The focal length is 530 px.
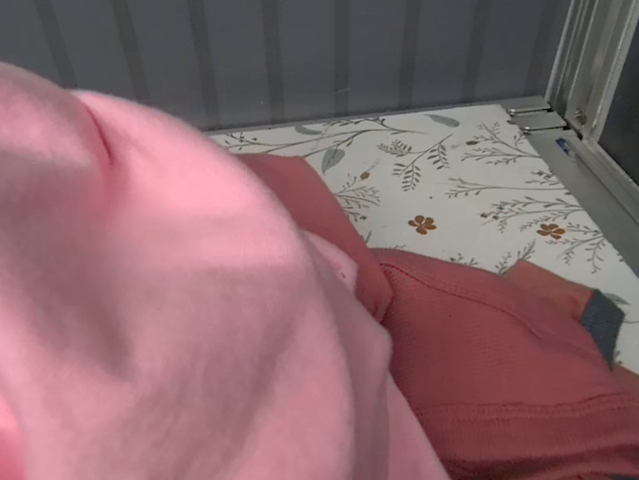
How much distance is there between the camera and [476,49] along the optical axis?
1.535 feet

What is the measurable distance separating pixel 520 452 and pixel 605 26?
0.38 m

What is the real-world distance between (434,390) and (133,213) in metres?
0.13

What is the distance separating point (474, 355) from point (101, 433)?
0.490ft

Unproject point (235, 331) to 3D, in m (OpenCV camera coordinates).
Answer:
(-0.017, 0.017, 0.102)

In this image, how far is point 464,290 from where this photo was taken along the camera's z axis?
20.8 cm

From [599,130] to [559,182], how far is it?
0.498 feet

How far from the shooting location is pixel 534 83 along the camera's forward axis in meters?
0.49

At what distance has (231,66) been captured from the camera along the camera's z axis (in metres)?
0.45

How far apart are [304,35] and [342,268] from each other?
31.0 cm

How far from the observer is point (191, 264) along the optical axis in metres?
0.11

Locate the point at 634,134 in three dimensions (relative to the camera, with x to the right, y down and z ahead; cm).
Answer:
(24.1, -7.4, 43.7)

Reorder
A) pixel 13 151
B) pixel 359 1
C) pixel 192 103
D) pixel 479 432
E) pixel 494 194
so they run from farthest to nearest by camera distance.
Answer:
pixel 192 103 > pixel 359 1 > pixel 494 194 > pixel 479 432 > pixel 13 151

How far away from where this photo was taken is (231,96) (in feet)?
1.52

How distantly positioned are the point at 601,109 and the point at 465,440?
378 mm

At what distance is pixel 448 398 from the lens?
19.3 centimetres

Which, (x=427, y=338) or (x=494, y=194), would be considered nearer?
(x=427, y=338)

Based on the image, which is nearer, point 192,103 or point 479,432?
point 479,432

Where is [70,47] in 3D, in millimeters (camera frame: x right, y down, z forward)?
(-198, -140, 423)

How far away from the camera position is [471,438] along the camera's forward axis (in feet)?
0.61

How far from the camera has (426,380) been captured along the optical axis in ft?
0.64

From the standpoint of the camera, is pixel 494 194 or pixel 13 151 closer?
pixel 13 151

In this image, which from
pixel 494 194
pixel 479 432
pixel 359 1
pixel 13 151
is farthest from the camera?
pixel 359 1
